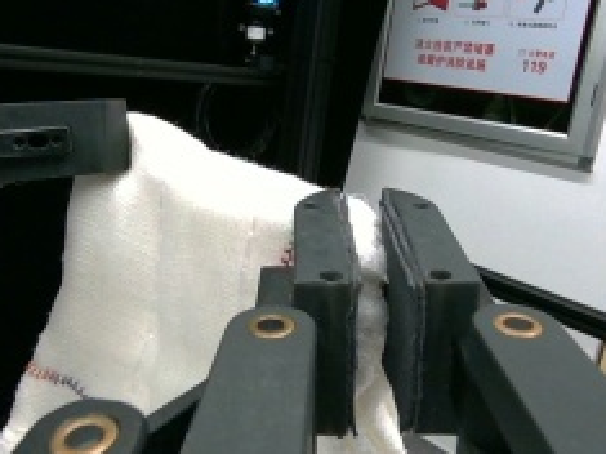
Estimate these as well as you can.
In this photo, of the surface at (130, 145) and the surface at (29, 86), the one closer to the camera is the surface at (130, 145).
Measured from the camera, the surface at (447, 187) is 56 inches away.
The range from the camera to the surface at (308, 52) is 50 inches.
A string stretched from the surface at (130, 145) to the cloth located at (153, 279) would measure 2 inches.
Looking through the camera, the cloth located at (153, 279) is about 7 inches away.
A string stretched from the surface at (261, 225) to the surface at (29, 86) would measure 42 inches.
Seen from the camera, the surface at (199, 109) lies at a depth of 52 inches.
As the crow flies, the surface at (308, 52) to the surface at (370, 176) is 17 inches.
